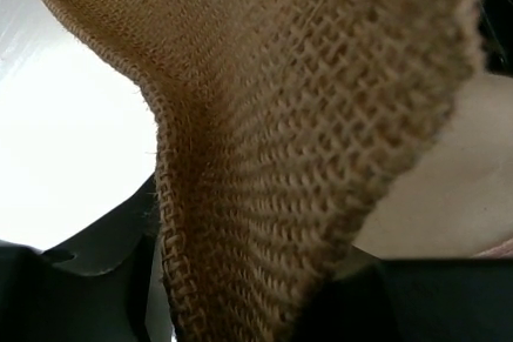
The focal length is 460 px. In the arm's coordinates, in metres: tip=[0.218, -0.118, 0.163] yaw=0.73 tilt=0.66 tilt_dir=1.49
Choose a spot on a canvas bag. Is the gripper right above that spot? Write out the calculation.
Canvas bag: pixel (292, 40)
Spot straight below the gripper: (84, 51)
Gap right in the image ≈ -0.012 m, after correcting for the viewing angle (in raw pixels, the point is right of the landing spot)
Gap up in the image ≈ 0.058 m
Image right, in the arm's axes = (cos(yaw), sin(yaw)) = (cos(0.73), sin(0.73)) = (0.745, 0.667)
Image up, in the arm's axes = (-sin(yaw), cos(yaw)) = (-0.667, 0.745)
Move = gap right · image right + gap up · image up = -0.012 · (0.745, 0.667) + 0.058 · (-0.667, 0.745) = (-0.048, 0.035) m
New position = tip + move = (0.218, -0.118) + (-0.048, 0.035) = (0.170, -0.083) m
Distance to move = √((-0.048)² + 0.035²) = 0.059 m
Lined up (within 0.02 m)? 0.059 ≥ 0.02, so no
